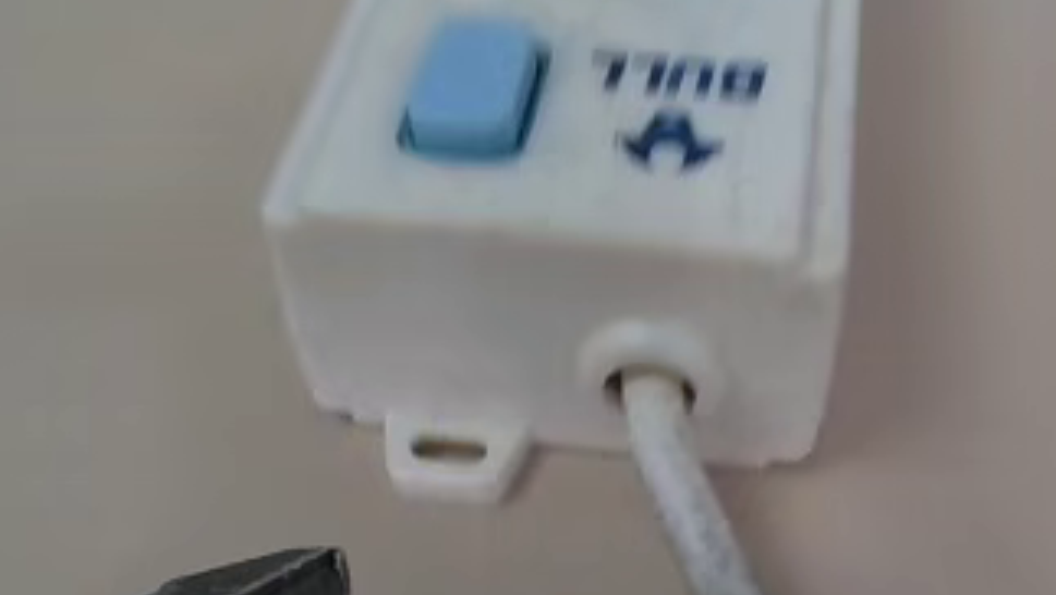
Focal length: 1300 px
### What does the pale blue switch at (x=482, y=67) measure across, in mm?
14 mm

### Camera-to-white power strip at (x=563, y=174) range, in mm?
140 mm

